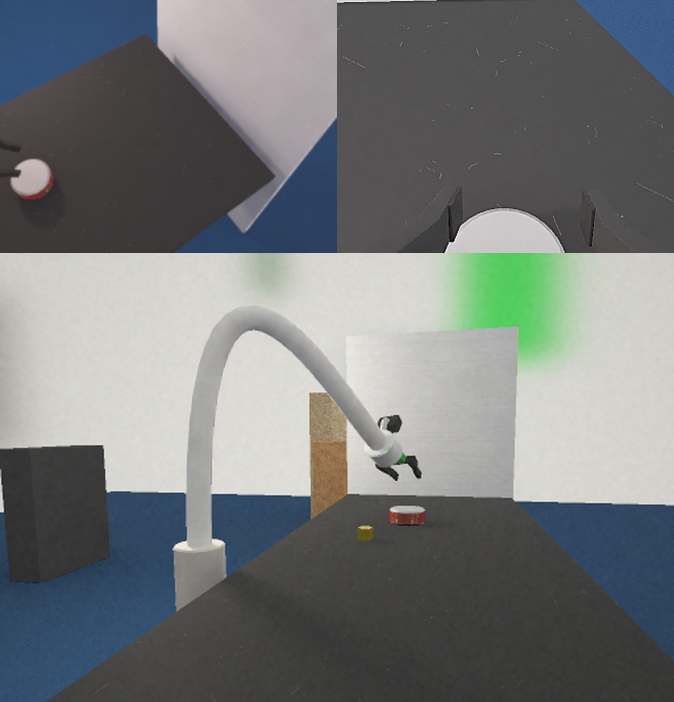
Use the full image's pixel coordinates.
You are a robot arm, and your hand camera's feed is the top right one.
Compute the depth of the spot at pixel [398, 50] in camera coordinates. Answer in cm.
Estimated at 38.6 cm.

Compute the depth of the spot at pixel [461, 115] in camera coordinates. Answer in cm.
Estimated at 31.3 cm.

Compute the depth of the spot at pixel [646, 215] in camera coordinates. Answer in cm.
Estimated at 24.6 cm.

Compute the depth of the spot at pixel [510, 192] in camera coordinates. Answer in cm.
Estimated at 25.1 cm.

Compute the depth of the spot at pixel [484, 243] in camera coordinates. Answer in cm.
Estimated at 18.4 cm.

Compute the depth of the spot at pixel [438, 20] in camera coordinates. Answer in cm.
Estimated at 45.0 cm.

